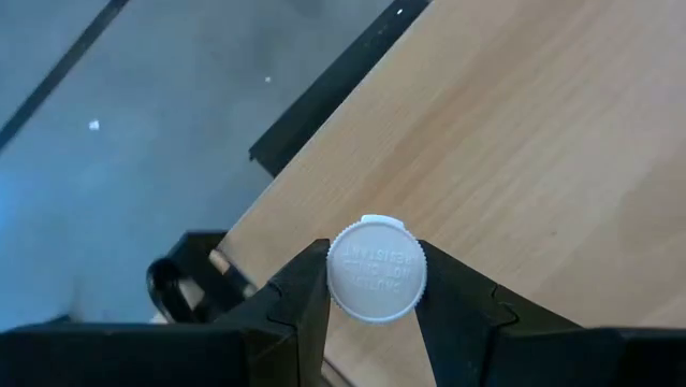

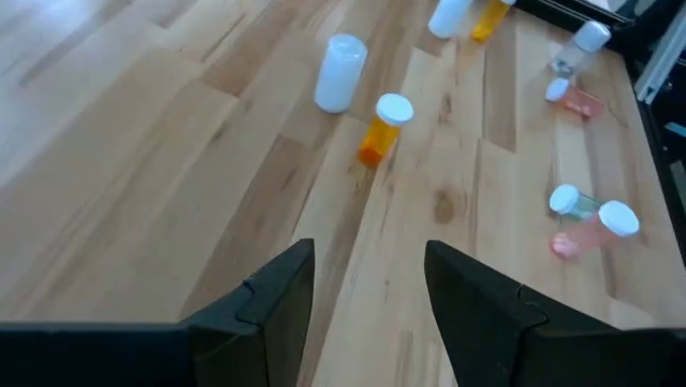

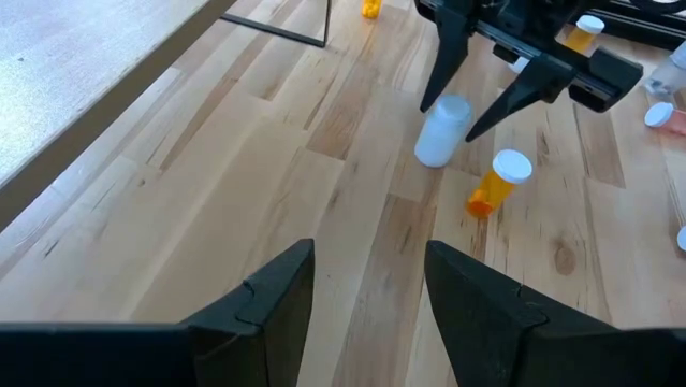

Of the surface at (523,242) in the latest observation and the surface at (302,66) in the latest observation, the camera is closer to the surface at (523,242) in the latest observation.
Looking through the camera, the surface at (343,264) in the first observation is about 3.5 inches away.
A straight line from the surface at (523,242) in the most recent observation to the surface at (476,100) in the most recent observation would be 6.8 inches long.
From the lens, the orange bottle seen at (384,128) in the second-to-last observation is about 10.2 inches away.
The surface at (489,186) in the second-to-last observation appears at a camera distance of 12.6 inches.
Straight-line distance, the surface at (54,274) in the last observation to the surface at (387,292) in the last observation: 8.9 inches.
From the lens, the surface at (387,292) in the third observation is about 9.8 inches away.
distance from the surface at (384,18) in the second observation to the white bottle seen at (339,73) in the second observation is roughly 7.1 inches
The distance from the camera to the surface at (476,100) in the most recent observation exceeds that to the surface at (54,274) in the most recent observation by 5.9 inches.
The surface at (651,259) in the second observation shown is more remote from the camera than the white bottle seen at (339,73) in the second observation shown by 1.7 inches.
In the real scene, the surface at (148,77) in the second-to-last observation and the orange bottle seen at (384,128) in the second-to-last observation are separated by 7.8 inches, point to point.
